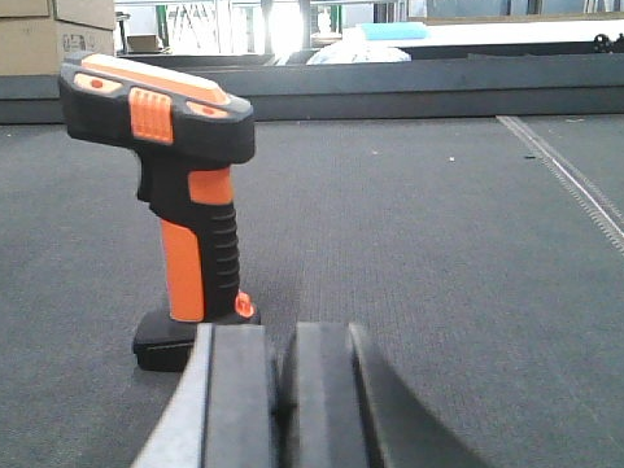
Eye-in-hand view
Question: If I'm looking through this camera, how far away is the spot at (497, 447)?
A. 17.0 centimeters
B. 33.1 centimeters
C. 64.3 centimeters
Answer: B.

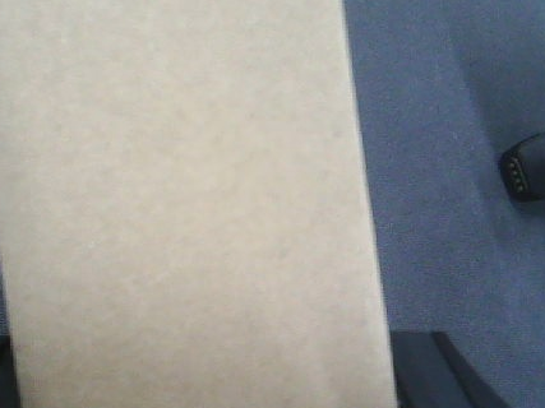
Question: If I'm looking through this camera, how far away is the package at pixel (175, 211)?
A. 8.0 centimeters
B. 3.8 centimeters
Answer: A.

